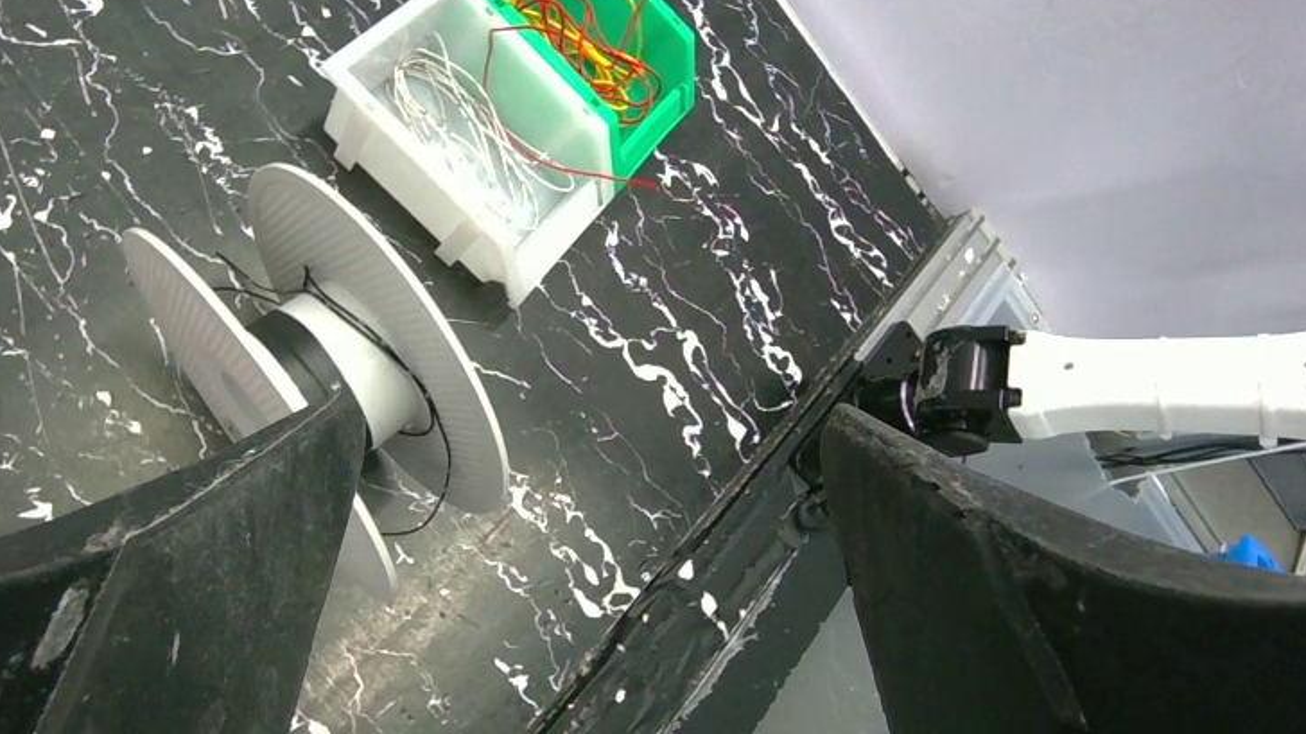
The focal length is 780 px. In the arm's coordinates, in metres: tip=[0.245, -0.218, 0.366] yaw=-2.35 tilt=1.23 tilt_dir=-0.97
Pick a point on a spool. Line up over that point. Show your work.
Spool: pixel (309, 356)
Going straight down, the gripper lands at: (296, 503)
Error right in the image: about -0.021 m
Error up in the image: about 0.054 m
Image right, in the arm's axes = (cos(yaw), sin(yaw)) = (cos(-2.35), sin(-2.35)) = (-0.703, -0.711)
Image up, in the arm's axes = (-sin(yaw), cos(yaw)) = (0.711, -0.703)
Move = error right * image right + error up * image up = -0.021 * (-0.703, -0.711) + 0.054 * (0.711, -0.703) = (0.053, -0.023) m
Target = tip + move = (0.245, -0.218) + (0.053, -0.023) = (0.298, -0.241) m
Length of the move = sqrt(0.053^2 + (-0.023)^2) = 0.058 m
Lined up to begin with (within 0.02 m)? 0.058 >= 0.02, so no
